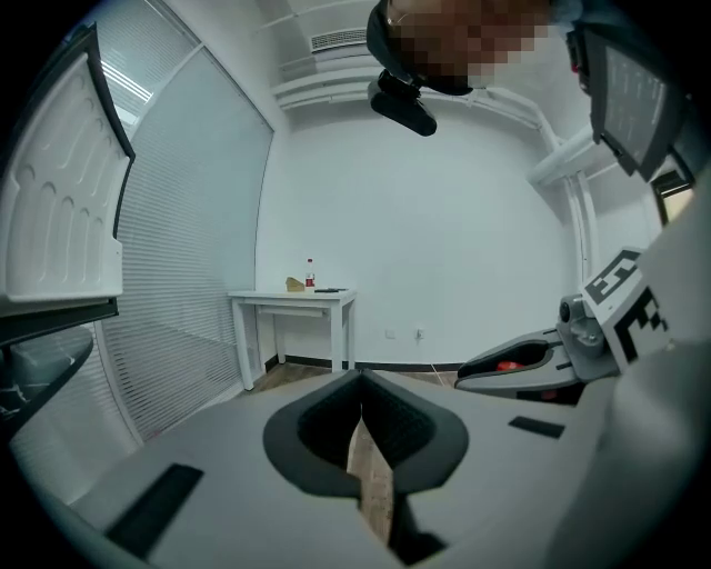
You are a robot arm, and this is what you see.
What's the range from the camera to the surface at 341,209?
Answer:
Maybe 1.359 m.
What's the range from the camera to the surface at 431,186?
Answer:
Maybe 1.273 m.
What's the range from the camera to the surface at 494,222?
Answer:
Maybe 1.229 m.
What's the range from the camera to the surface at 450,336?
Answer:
Maybe 1.333 m.
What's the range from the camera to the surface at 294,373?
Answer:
Maybe 1.333 m.
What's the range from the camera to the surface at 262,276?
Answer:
Maybe 1.264 m.
